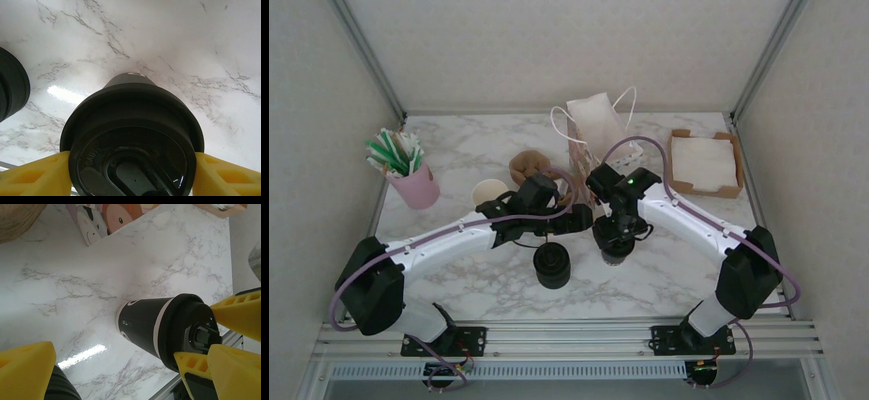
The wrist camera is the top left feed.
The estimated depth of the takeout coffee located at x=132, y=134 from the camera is 0.08 metres.
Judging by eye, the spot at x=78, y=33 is 0.18 metres from the camera.
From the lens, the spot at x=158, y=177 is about 0.08 metres away.
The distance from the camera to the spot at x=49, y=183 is 0.07 metres.
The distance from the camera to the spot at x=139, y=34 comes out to 0.18 metres.
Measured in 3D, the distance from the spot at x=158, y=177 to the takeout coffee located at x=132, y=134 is 0.03 metres.
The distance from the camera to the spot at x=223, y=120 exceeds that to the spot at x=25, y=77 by 0.03 metres.
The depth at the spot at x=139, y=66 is 0.19 metres.
